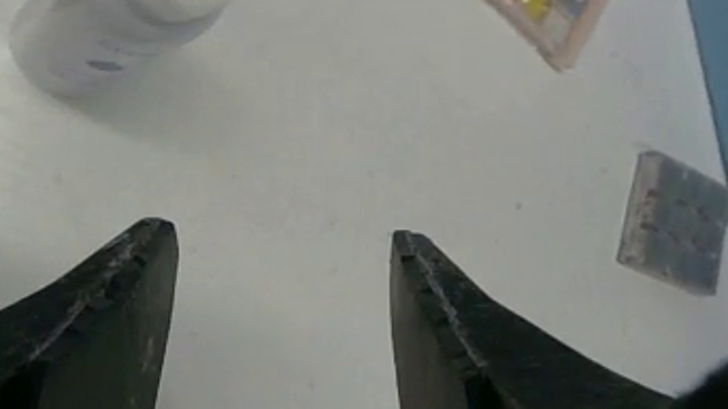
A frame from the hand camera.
Question: Splitting the photo into two halves along a vertical line through the gripper, is the grey palette found in the right or left part?
Answer: right

Question: Would a sideways shift to the camera's right take the gripper toward or away from the grey palette?
Answer: toward

